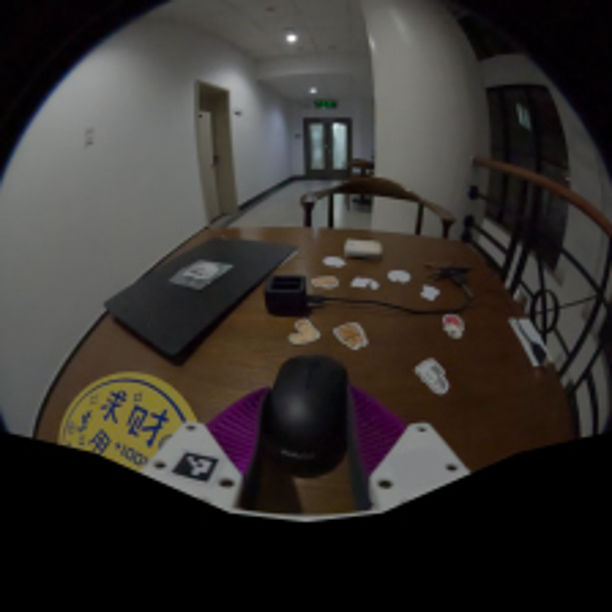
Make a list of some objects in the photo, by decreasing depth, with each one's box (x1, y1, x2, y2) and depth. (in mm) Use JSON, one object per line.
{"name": "wooden chair", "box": [301, 178, 456, 238], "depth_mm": 1070}
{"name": "paper sticker", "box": [388, 270, 413, 284], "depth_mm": 373}
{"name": "paper sticker", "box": [311, 276, 339, 290], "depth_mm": 361}
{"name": "paper sticker", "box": [421, 287, 440, 301], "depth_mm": 332}
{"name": "black laptop", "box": [104, 238, 295, 363], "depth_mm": 297}
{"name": "black battery charger", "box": [265, 276, 309, 317], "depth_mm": 286}
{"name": "paper sticker", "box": [290, 320, 320, 344], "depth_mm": 274}
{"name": "paper sticker", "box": [443, 314, 464, 339], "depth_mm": 270}
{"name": "paper sticker", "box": [333, 322, 369, 350], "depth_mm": 265}
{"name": "paper sticker", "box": [415, 358, 451, 396], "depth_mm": 217}

